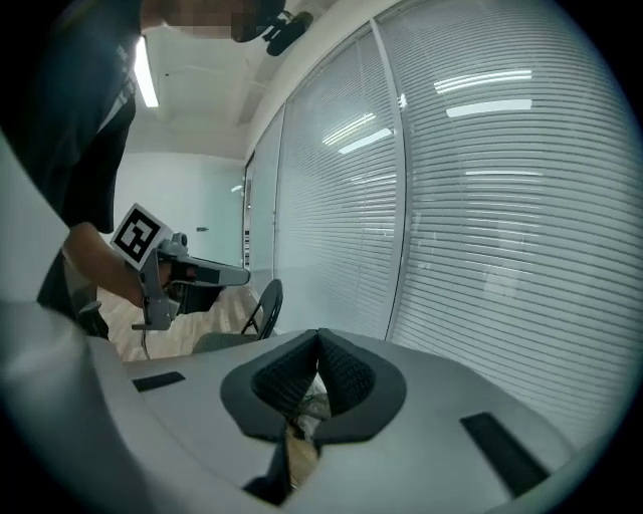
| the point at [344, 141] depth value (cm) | 64.7 |
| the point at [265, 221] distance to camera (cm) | 161.2 |
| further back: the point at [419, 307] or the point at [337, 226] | point at [337, 226] |
